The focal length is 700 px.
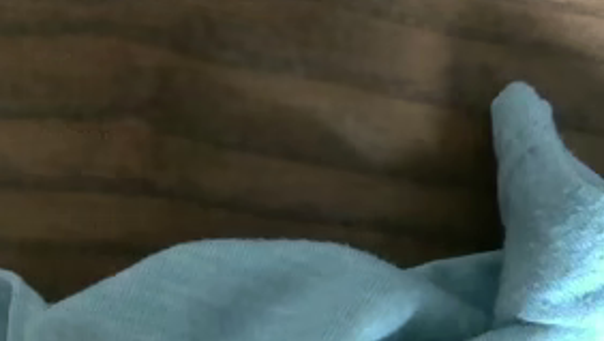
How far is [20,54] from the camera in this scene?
101mm

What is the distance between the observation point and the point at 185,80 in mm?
108

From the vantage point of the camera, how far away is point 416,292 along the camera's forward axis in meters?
0.100

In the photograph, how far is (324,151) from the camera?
115 millimetres

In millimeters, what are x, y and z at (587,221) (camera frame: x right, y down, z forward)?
(38, 7, 96)

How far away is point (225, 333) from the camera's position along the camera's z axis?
91 mm

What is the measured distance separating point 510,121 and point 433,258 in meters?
0.025

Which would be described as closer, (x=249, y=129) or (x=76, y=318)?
(x=76, y=318)

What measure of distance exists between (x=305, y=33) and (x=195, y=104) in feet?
0.066

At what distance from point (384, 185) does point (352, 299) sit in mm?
29

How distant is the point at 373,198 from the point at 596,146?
0.137 feet

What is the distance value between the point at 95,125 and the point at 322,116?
3.6 centimetres

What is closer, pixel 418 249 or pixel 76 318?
pixel 76 318

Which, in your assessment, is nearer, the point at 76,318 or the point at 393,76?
the point at 76,318

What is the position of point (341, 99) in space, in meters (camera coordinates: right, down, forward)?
(0.006, -0.011, 0.114)

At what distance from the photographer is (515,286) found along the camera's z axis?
0.100m

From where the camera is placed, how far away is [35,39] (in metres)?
0.102

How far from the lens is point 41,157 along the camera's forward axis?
0.104 meters

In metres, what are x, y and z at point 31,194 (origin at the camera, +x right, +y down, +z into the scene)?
(-0.041, 0.004, 0.104)

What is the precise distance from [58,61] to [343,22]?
4.4cm

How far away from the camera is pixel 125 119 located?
10.6cm
